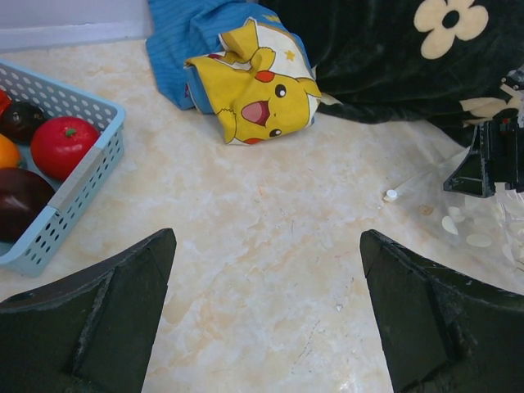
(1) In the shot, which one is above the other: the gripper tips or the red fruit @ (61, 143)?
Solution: The red fruit @ (61, 143)
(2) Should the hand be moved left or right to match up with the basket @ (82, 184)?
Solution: Left
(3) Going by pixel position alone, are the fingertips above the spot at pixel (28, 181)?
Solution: No
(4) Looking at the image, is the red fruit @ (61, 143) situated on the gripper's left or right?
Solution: Left
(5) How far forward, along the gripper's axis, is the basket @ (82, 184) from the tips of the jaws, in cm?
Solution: 14.2 cm
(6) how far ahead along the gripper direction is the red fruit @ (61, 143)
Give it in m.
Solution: 0.186 m
